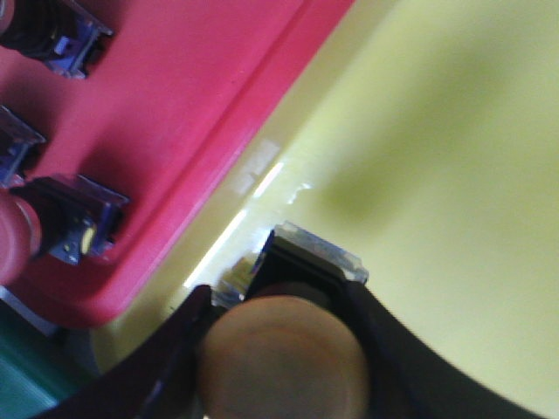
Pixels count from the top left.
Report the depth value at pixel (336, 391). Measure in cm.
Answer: 7.9 cm
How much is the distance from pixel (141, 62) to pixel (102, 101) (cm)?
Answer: 3.0 cm
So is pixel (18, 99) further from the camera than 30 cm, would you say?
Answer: No
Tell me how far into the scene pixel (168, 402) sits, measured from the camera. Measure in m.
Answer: 0.067 m
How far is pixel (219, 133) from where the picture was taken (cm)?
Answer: 19.0 cm
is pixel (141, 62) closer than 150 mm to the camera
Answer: No
